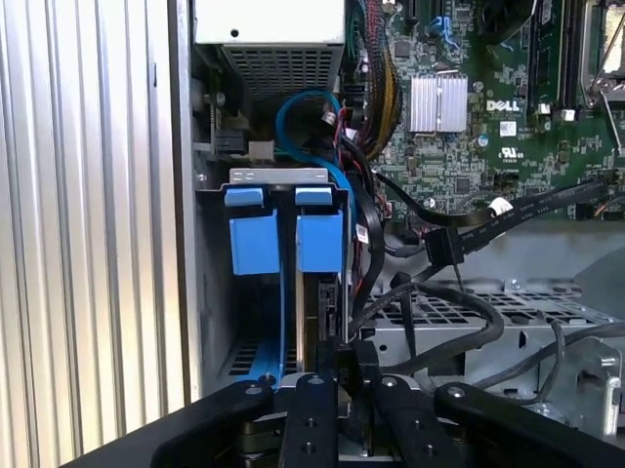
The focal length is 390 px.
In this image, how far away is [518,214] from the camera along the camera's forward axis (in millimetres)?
303

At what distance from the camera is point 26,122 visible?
0.317 meters

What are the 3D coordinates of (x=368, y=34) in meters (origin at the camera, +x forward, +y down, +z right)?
(0.225, -0.120, 0.033)

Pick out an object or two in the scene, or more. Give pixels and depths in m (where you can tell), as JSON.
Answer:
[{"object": "disk", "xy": [320, 245], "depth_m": 0.176}, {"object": "looped blue cable", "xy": [280, 128]}]

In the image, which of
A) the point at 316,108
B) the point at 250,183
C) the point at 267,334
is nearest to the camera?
the point at 250,183

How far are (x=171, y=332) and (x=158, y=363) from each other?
0.030m

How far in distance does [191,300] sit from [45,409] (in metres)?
0.284

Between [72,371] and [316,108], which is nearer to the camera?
[316,108]

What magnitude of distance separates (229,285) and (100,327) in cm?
16.7

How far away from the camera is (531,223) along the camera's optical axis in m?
0.327

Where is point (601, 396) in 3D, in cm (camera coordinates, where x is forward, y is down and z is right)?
(18.7, 7.8, 14.1)

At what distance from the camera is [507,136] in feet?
1.007

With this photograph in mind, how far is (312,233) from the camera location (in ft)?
0.576

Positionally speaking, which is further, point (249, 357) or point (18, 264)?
point (18, 264)

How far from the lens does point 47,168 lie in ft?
1.051

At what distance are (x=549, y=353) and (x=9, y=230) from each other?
16.38 inches

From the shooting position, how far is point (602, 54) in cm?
29.9

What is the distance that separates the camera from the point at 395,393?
0.352ft
